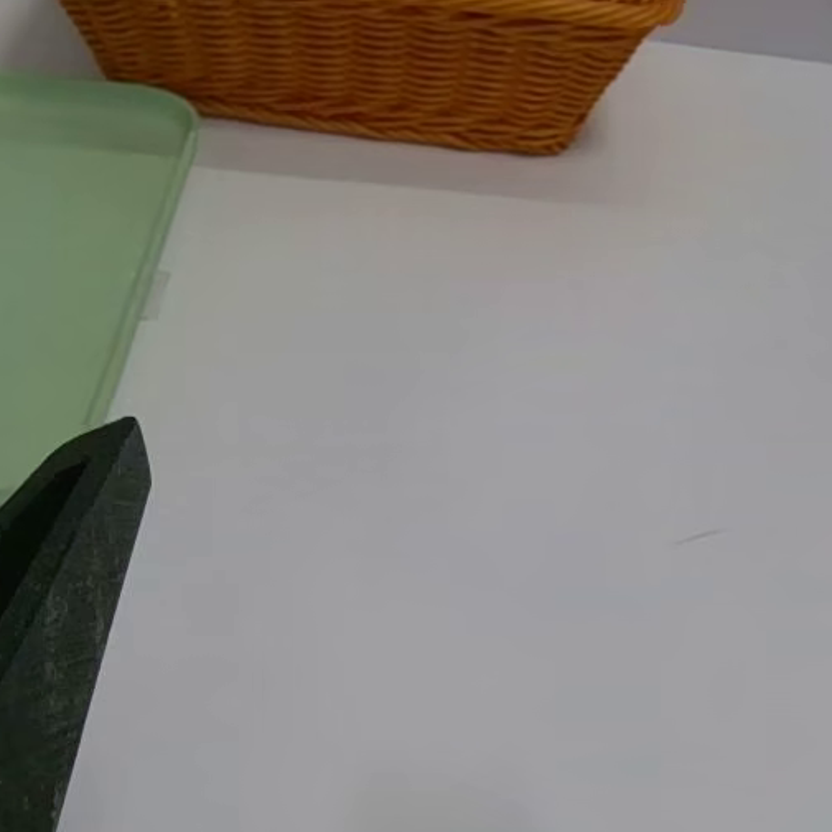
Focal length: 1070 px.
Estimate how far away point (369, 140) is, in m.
0.52
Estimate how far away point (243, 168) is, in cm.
48.3
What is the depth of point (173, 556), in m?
0.32
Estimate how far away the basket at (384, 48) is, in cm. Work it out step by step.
Physical size ≈ 25.9 cm
Opposite edges: (74, 27), (663, 27)
Size in the image = 663 − 74 = 589 px
Distance from the camera = focal length × physical size / size in the image = 1070 × 25.9 / 589 = 47.1 cm
